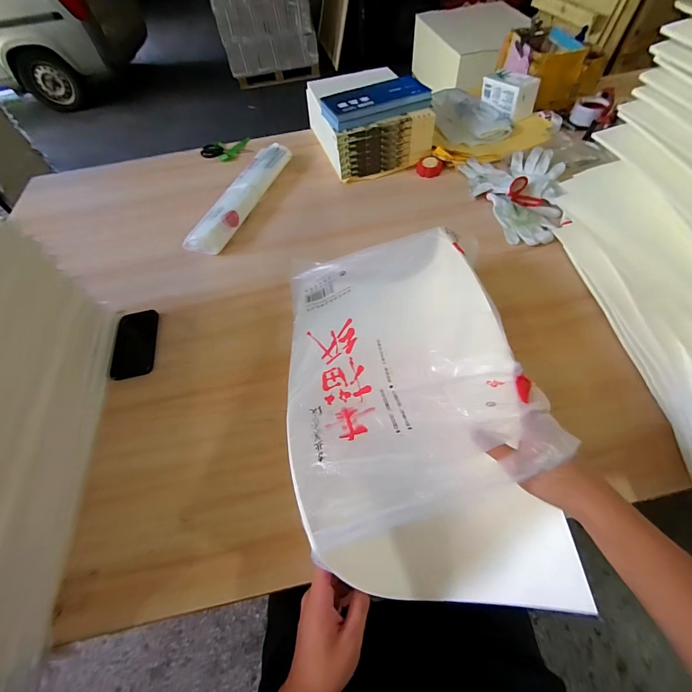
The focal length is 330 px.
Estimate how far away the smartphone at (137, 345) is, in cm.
64.1
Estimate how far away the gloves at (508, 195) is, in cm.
79.2
